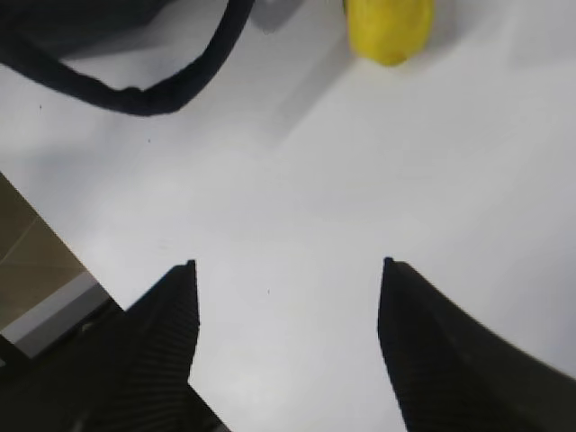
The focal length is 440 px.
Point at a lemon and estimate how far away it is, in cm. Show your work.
Location: (388, 32)
Edge pixels: (348, 33), (429, 33)
Apparent span = 429 − 348 = 81 px
Actual span ≈ 3.9 cm
Distance from the camera = focal length × actual span ÷ apparent span = 440 × 3.9 ÷ 81 = 21.2 cm
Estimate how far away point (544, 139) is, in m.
0.230
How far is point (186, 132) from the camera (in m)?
0.281
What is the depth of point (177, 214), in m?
0.283
